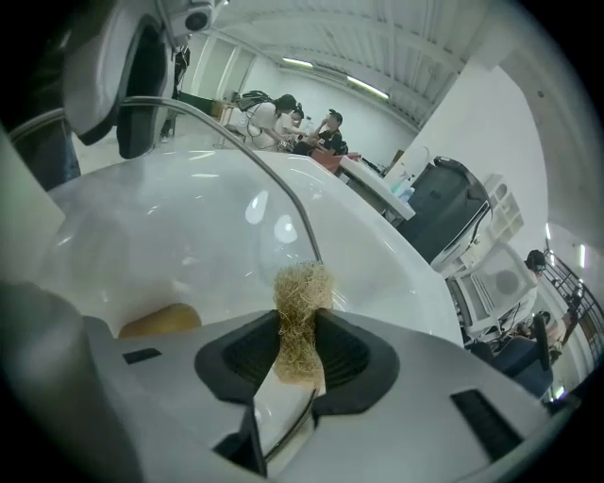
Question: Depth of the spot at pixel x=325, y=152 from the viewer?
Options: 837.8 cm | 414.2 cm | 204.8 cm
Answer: 204.8 cm

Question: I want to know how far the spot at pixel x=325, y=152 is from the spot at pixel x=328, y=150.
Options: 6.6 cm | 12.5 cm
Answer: 6.6 cm

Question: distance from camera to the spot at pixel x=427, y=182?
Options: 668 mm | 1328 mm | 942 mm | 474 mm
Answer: 942 mm

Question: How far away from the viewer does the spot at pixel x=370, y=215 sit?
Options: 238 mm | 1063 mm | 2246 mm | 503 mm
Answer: 238 mm

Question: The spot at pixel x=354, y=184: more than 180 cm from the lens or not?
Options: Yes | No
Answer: No

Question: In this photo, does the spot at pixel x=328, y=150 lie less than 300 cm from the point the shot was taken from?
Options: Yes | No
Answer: Yes

